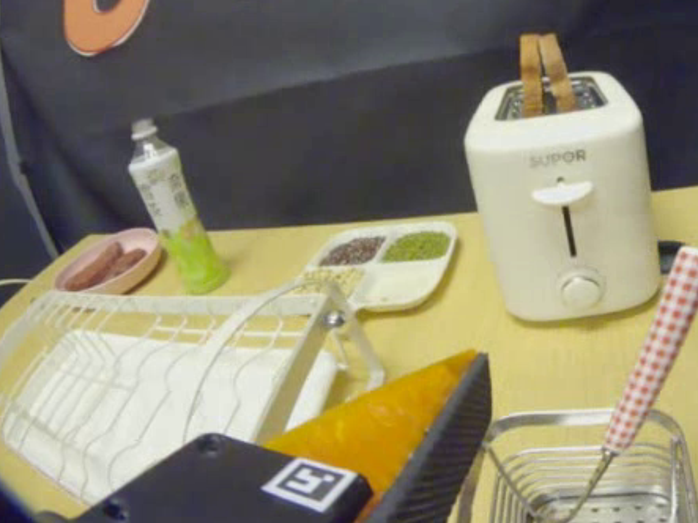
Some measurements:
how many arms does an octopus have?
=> an octopus has eight arms.
Is it the case that the small metal basket at (583, 519) lies farther from the camera than the point at (645, 378)?
=> yes
In this picture, how far from the camera is the white toaster at (564, 216)? (in millimetres) A rough figure will do.
=> 296 millimetres
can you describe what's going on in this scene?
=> a light wooden table is set up with kitchen things in front of a dark cloth backdrop, including a white toaster with bread in it, a dish rack, a bottle and a divided plate of beans or grains. a metal basket with a checkered handle sticking out sits at the lower right, and part of a black and orange gripper shows at the bottom.
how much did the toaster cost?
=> i can't tell its price from the photo.
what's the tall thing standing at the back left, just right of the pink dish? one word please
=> bottle
depth of the divided tray at (391, 263) relative to point (665, 237), how much more
(in millimetres) A rough figure will do.
=> 103 millimetres
